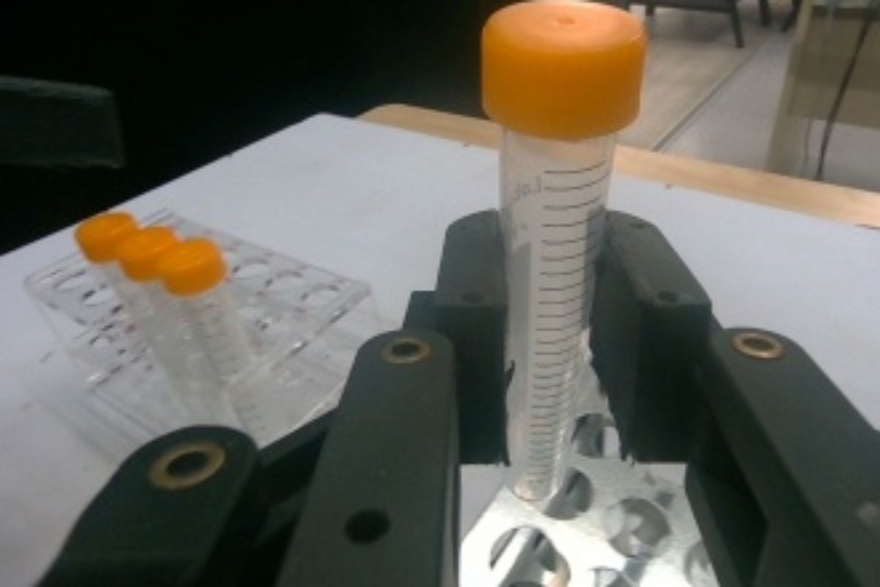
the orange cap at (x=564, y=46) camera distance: 6.2 cm
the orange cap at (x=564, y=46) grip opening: 1.8 cm
